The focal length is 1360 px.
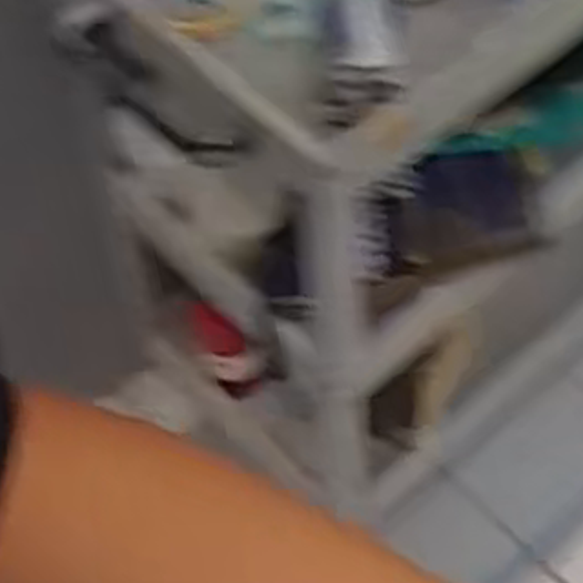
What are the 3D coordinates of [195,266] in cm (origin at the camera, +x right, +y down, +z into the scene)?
(-8.8, -2.3, 127.5)

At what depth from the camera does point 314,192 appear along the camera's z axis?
0.998 meters

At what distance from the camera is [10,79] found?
3.737ft

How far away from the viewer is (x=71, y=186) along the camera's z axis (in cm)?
119.9

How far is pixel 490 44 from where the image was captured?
1052 millimetres

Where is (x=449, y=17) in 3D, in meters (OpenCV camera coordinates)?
(0.127, -0.221, 1.077)

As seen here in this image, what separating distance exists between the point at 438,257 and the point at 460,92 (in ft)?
0.689

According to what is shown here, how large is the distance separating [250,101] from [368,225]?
1.175 feet

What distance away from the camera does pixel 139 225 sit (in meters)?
1.279

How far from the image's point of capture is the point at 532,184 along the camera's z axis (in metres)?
1.323

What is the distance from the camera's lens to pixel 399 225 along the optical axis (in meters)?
1.324

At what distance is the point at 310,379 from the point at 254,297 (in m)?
0.092

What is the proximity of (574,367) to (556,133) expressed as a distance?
0.322m

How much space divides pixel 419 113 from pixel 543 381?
622 mm

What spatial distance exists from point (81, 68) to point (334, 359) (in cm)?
36.0

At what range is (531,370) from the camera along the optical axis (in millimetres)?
1580

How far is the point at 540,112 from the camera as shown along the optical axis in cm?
137.8

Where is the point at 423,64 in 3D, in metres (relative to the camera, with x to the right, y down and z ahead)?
(0.101, -0.174, 1.027)
